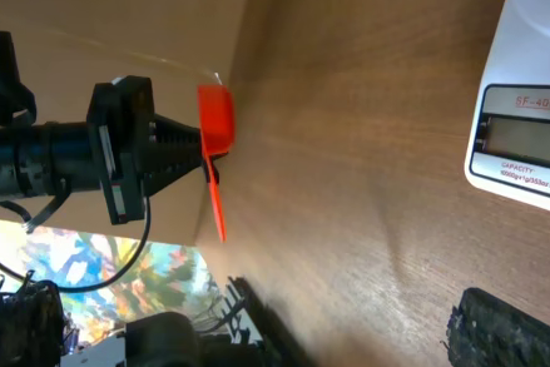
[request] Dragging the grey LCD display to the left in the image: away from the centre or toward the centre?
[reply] toward the centre
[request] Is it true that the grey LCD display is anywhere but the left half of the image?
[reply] yes
